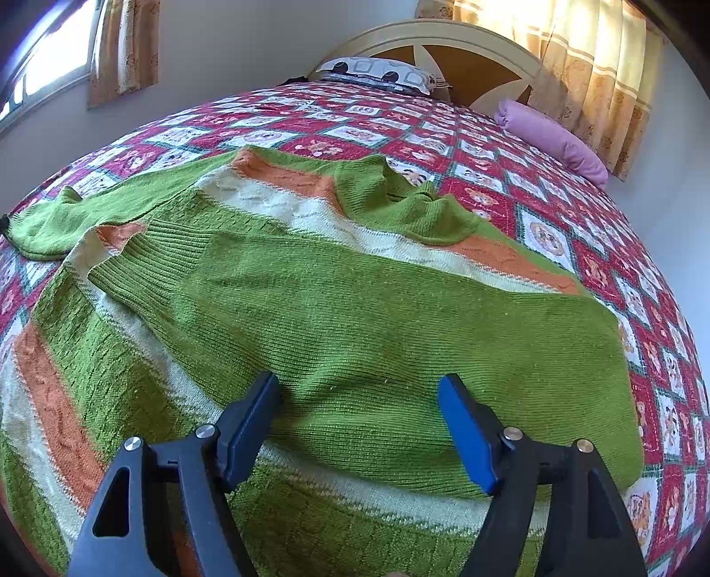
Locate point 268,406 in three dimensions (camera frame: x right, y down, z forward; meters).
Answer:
(-0.032, 0.036, 0.091)

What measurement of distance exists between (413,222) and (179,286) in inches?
6.51

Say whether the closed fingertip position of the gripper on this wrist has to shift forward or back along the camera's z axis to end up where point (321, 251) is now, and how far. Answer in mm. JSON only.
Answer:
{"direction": "forward", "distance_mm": 27}

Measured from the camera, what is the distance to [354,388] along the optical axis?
0.349ft

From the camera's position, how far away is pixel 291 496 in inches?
3.07

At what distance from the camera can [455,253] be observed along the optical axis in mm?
186

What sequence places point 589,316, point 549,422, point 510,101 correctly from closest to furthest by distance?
point 549,422 < point 589,316 < point 510,101

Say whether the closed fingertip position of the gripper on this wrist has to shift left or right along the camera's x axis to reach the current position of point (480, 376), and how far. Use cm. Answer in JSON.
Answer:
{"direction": "right", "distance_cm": 5.7}

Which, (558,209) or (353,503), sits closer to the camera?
(353,503)

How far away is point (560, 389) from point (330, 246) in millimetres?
157

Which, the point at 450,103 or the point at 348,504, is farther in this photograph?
the point at 450,103

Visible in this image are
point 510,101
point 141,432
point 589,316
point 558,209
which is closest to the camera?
point 141,432

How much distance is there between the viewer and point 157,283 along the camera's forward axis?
0.124 m

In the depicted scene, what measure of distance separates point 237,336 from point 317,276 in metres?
0.052

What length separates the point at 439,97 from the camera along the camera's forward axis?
106.0 cm

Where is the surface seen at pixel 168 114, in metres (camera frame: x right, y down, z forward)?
(-1.017, -1.039, 0.923)

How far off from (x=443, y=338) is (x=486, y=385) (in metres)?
0.032

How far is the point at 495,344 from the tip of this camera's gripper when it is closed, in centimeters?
7.5

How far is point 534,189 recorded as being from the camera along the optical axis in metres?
0.366

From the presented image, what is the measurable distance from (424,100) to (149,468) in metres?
1.239

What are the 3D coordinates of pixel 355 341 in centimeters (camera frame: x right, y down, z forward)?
(-0.1, 1.5, 11.9)

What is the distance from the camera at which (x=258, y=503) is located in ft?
0.241

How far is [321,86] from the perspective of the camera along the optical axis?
2.595ft

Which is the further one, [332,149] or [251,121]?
[251,121]

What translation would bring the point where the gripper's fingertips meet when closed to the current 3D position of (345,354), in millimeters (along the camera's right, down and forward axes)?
(-6, -16, -16)

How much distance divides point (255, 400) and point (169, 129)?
57.8 centimetres

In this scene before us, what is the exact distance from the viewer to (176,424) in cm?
8.8
